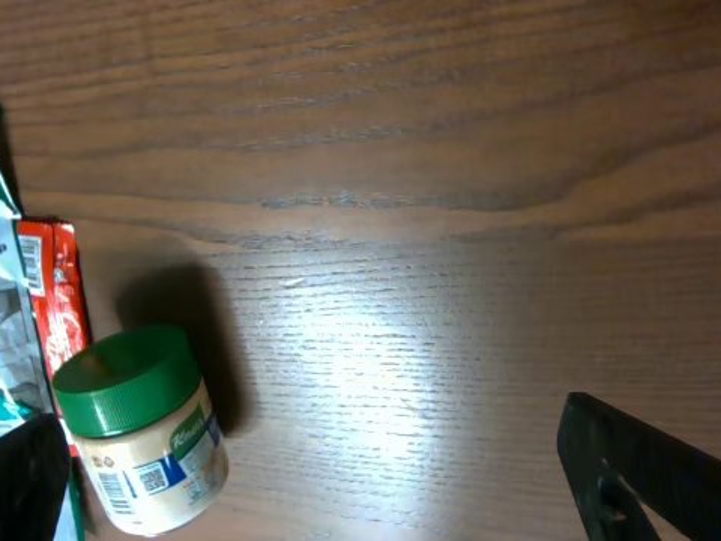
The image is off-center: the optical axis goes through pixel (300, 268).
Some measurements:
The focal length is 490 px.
### Assuming the axes x right, y down, z forward, what is the location of the package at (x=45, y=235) in cm relative to the camera?
(-13.4, -1.8, 25.4)

### Relative to the camera, where is the jar? Axes are x right, y down, z forward; units are cm.
(-7.4, 5.1, 21.1)

